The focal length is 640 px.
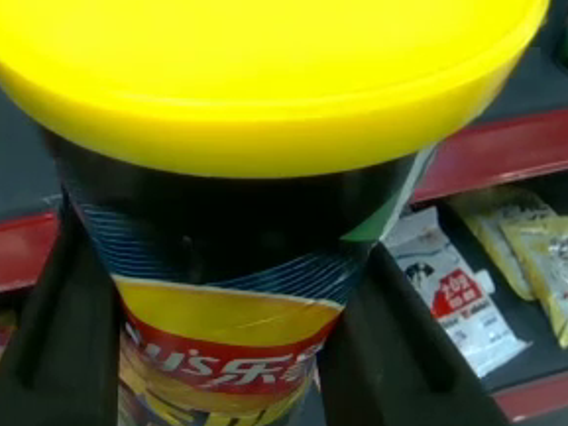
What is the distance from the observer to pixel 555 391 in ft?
2.680

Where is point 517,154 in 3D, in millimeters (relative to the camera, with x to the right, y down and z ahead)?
(146, -37, 443)

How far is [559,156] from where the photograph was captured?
1.500 ft

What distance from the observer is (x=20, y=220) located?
1.084 feet

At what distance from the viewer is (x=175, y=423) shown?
0.107 metres

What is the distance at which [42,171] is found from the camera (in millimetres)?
363

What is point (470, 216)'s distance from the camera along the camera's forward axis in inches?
37.81

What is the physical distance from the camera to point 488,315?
823mm

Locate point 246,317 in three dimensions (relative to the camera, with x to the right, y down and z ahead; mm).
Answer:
(-5, 13, 81)

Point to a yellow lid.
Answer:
(246, 18)

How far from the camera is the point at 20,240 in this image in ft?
1.088
